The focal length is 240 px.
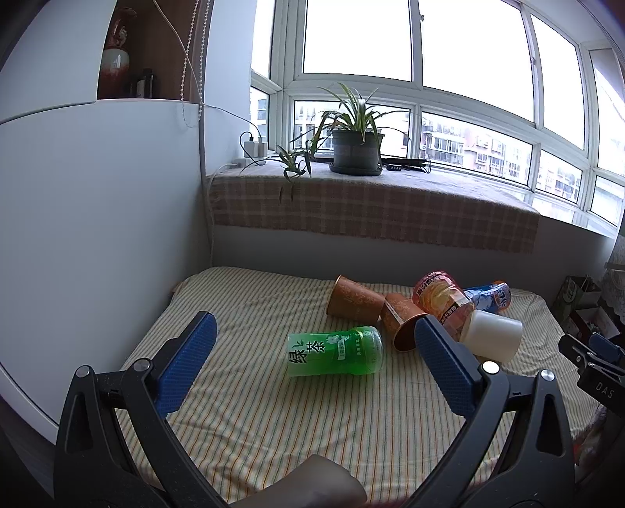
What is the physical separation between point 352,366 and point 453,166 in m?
1.259

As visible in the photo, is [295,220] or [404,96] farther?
[404,96]

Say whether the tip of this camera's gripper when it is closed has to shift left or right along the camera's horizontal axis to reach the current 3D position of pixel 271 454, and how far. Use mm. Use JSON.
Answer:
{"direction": "left", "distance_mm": 46}

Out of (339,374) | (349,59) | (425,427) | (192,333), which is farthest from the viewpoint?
(349,59)

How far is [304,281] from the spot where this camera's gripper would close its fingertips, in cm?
36.3

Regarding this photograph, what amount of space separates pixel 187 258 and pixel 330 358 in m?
0.443

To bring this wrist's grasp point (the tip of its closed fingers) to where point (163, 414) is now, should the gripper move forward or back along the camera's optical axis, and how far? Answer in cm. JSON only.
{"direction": "back", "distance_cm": 7.7}

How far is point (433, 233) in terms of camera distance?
20.71 inches

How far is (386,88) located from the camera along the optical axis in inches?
38.61

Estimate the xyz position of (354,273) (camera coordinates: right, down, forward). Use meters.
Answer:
(0.102, 0.062, 0.595)

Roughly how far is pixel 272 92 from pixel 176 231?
0.888 m

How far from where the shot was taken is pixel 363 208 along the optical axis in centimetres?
53.1

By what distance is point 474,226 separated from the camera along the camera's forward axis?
1.642 ft

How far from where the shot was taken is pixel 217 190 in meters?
0.562

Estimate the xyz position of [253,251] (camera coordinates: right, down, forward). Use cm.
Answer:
(-15.8, 0.6, 61.7)

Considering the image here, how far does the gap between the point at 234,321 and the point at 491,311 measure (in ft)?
1.509

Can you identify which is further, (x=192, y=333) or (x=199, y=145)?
(x=199, y=145)

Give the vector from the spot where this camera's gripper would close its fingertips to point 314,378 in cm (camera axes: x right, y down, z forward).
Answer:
(0.1, 13.7, 15.6)

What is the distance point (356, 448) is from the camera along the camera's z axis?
19.4 cm

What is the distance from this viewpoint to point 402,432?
8.10 inches

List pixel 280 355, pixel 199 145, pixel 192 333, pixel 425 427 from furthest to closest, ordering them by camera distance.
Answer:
pixel 199 145
pixel 280 355
pixel 425 427
pixel 192 333

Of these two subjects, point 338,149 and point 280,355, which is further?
point 338,149

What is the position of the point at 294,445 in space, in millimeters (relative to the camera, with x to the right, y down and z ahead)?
(-21, 216, 199)

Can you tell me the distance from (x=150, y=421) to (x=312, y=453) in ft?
0.746

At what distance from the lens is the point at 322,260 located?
596 millimetres

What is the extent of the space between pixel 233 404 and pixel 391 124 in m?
1.308

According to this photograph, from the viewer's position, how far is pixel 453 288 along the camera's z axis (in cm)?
34.2
